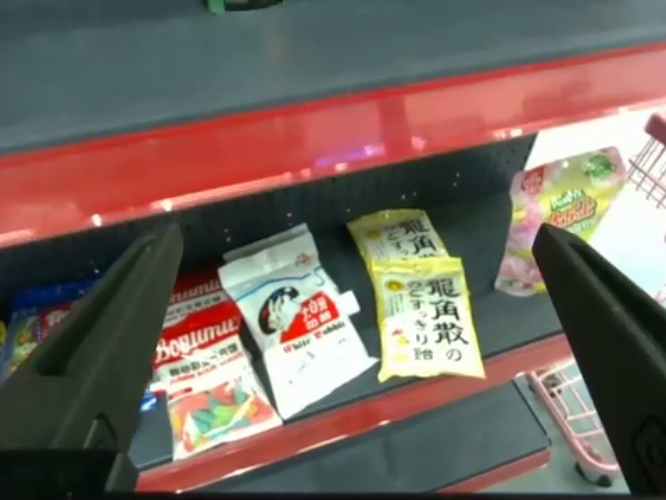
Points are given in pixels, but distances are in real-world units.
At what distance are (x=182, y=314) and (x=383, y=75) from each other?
1.515 feet

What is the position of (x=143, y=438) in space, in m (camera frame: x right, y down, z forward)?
(-0.217, 0.215, 0.509)

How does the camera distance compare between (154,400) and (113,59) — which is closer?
(113,59)

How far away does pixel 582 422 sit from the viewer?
3.403 feet

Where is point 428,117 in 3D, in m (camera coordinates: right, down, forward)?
(0.052, -0.073, 0.252)

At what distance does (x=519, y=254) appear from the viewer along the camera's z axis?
606 mm

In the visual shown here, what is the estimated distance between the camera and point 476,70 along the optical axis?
0.251 metres

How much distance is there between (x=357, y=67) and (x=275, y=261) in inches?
15.81

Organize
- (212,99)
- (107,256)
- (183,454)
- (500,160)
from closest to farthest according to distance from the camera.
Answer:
1. (212,99)
2. (183,454)
3. (107,256)
4. (500,160)

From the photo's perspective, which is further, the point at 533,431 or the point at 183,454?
the point at 533,431

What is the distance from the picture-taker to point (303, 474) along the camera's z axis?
834 millimetres

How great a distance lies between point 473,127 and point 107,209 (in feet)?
0.661

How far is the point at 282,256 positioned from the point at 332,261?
0.094 m

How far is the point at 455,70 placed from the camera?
9.78 inches

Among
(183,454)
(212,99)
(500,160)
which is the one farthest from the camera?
(500,160)

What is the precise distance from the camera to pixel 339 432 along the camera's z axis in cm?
55.4

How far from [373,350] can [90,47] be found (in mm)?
445

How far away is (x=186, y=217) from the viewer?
0.626 metres

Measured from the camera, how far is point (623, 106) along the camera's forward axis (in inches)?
11.27

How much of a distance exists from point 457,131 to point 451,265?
42.4 centimetres

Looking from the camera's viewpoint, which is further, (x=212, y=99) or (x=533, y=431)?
(x=533, y=431)

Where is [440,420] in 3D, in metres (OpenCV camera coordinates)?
(0.214, 0.341, 0.907)

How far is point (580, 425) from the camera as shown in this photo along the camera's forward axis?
1032 mm
